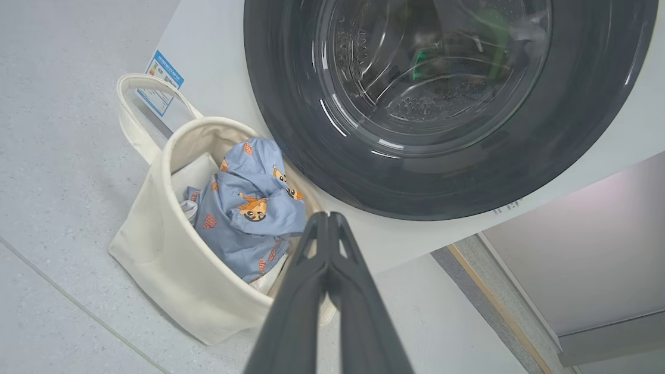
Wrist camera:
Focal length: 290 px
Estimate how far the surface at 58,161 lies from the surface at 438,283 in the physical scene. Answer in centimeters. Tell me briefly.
The surface at 438,283 and the surface at 58,161 are 127.2cm apart.
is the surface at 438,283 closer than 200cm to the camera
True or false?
True.
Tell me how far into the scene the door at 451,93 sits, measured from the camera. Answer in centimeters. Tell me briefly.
Measured from the camera, the door at 451,93 is 43.6cm away.
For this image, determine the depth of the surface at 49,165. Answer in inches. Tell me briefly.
The depth of the surface at 49,165 is 18.3in.
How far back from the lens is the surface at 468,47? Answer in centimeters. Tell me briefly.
The distance from the camera to the surface at 468,47 is 40.1cm.
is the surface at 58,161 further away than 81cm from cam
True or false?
False.
